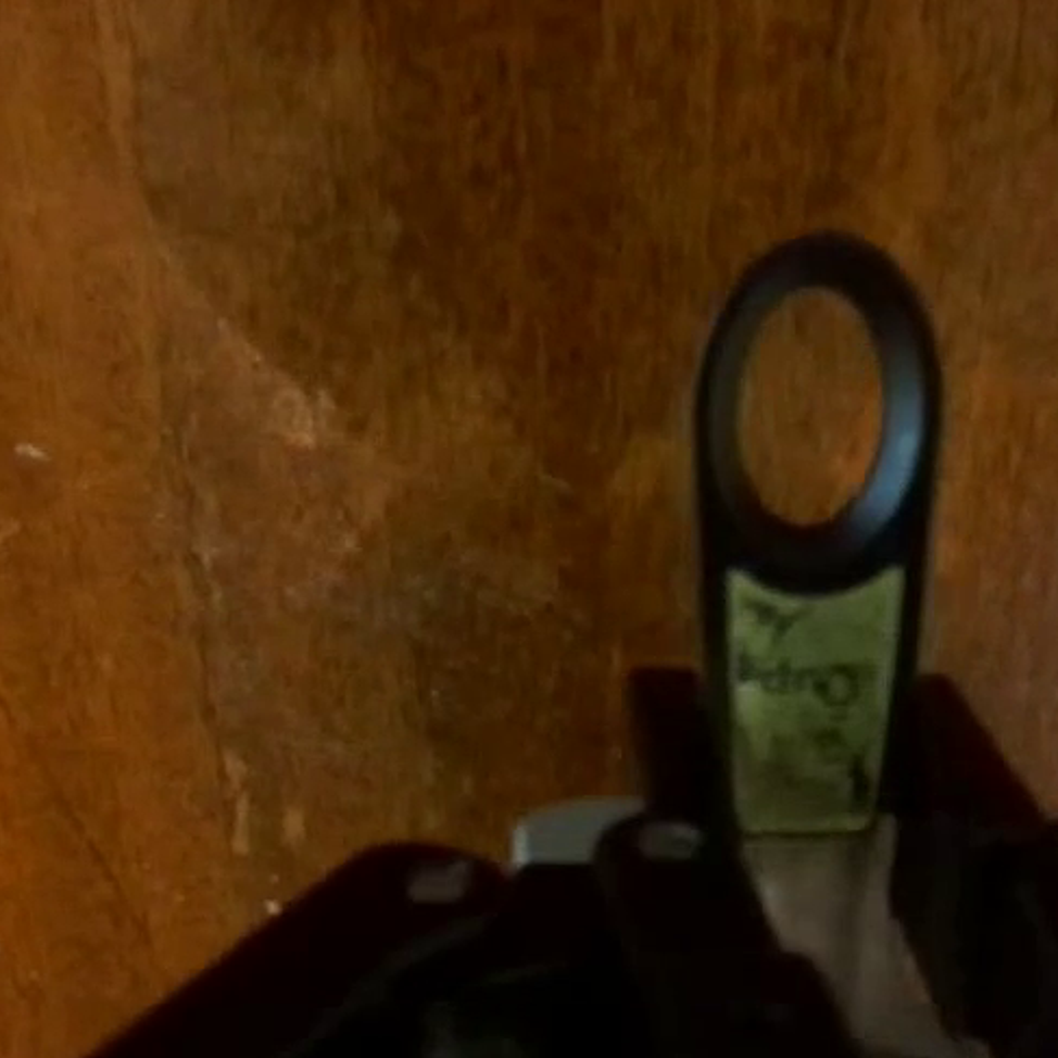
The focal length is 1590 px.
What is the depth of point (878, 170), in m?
0.229
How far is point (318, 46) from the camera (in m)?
0.218
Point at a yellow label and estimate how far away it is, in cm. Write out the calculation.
Position in the image: (815, 644)
Endpoints: (731, 703), (890, 700)
Apparent size = sqrt((890 - 731)**2 + (703 - 700)**2) = 159 px
True size ~ 1.6 cm
Distance = focal length * true size / apparent size = 1590 * 1.6 / 159 = 16.0 cm
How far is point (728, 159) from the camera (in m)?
0.227
